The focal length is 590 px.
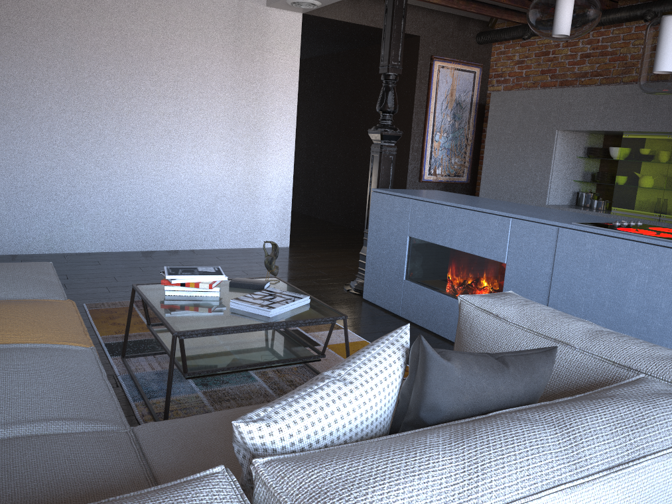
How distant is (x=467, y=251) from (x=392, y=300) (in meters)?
0.84

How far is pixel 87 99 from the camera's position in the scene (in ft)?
16.9

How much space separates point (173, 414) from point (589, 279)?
1.94 meters

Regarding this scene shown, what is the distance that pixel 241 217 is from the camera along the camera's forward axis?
20.0 feet

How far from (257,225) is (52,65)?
2.36 m

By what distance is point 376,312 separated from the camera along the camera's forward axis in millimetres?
4116

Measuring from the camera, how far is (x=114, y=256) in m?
5.33

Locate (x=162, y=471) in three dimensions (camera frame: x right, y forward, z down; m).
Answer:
(-0.40, 1.36, 0.51)

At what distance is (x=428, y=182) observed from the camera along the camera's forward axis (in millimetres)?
7206

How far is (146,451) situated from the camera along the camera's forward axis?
4.74 ft

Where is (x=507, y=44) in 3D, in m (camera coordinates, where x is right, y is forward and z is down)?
(2.06, 7.07, -2.48)

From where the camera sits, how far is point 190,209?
580cm

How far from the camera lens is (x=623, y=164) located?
5.41 m

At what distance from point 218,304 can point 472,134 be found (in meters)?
5.50

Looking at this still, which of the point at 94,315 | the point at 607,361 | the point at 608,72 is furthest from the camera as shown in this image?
the point at 608,72

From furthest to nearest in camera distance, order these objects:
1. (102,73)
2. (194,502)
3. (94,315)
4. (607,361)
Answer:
(102,73) > (94,315) > (607,361) > (194,502)

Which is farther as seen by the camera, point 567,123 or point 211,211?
point 211,211

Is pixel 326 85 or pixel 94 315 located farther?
pixel 326 85

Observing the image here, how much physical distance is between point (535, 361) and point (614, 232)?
1527 mm

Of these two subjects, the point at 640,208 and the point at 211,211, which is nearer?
the point at 640,208

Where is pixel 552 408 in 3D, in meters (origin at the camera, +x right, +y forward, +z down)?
(0.43, 1.17, 0.31)

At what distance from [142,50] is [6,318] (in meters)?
3.77

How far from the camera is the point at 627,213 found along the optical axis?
17.5 feet
